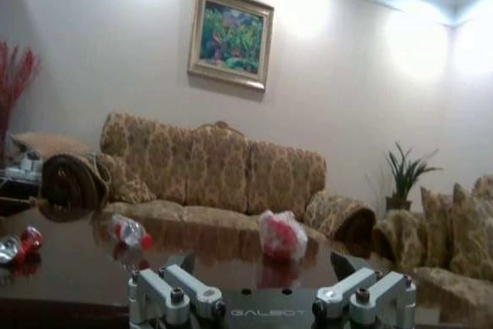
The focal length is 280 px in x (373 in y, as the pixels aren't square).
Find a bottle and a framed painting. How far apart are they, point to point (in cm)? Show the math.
Bottle: pixel (128, 230), depth: about 95.0 cm
Framed painting: pixel (230, 43), depth: about 280.1 cm
Gap across the image: about 112.4 cm
Depth gap = 280.1 - 95.0 = 185.1 cm
Total distance = sqrt(gap across the image^2 + depth gap^2) = sqrt(112.4^2 + 185.1^2) = 216.6 cm
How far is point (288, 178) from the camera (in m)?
2.582
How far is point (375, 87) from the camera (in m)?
3.139
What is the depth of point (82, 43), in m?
2.551
